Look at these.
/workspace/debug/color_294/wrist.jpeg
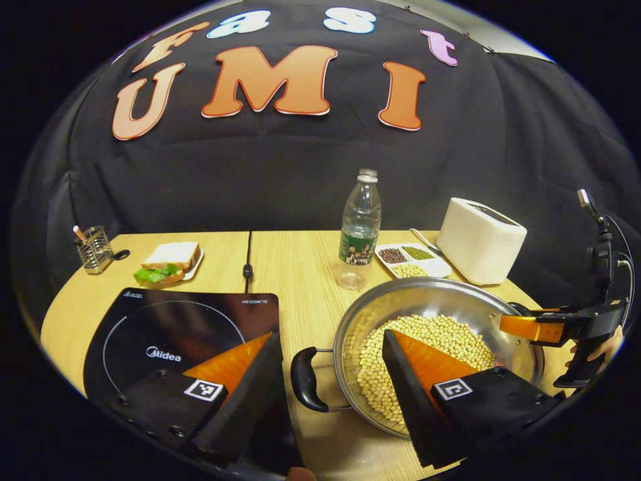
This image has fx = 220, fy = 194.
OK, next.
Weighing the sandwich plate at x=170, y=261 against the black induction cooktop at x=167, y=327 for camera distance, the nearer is the black induction cooktop.
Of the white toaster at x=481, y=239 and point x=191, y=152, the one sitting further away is point x=191, y=152.
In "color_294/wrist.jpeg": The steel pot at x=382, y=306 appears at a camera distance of 24.7 centimetres.
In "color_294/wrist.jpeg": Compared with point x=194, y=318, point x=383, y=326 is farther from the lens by 4.2 centimetres.
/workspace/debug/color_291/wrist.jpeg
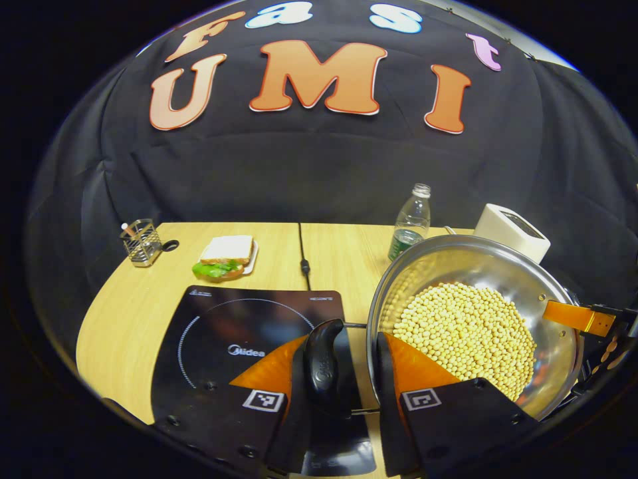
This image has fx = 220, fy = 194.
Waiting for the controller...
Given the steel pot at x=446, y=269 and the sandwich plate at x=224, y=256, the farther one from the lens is the sandwich plate.
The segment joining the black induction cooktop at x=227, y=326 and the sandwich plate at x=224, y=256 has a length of 18.0 centimetres.
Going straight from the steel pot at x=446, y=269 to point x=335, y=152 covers 49.3 centimetres.
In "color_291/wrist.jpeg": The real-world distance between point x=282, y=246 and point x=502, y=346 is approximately 47.6 centimetres.
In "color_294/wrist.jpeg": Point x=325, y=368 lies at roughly 20.7 centimetres from the camera.
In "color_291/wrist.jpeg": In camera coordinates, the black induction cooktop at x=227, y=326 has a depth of 26.2 centimetres.
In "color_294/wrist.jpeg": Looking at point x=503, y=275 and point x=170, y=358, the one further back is point x=503, y=275.
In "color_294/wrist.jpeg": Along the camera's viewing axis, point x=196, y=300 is 23.7 centimetres out.
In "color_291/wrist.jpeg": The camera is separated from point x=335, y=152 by 56.2 centimetres.
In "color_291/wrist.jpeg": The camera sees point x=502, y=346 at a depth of 12.4 centimetres.
